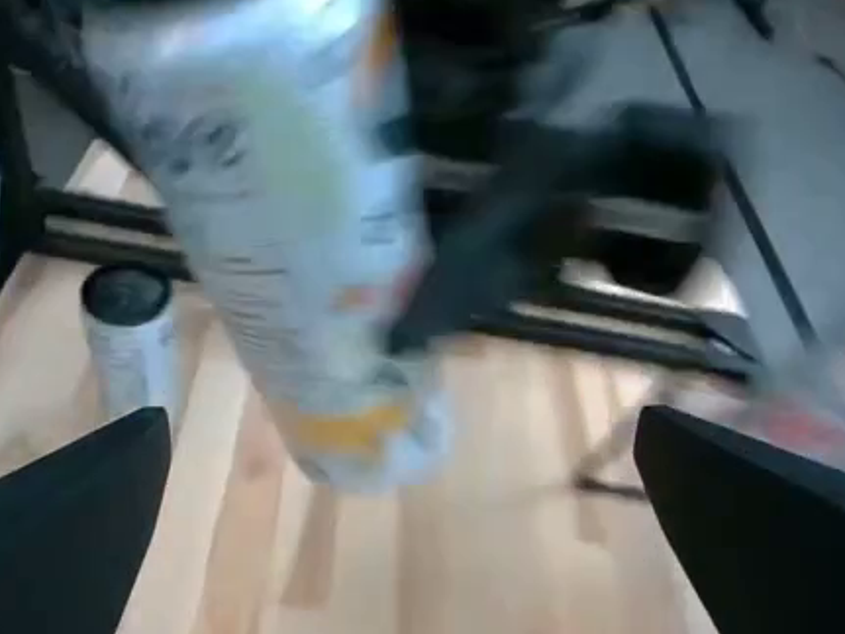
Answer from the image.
is the gripper right of the tall silver printed can near <128, 293>
(Y/N)
Y

The tall silver printed can near <128, 293> is how far from the camera? Write numbers in words.
thirty-nine centimetres

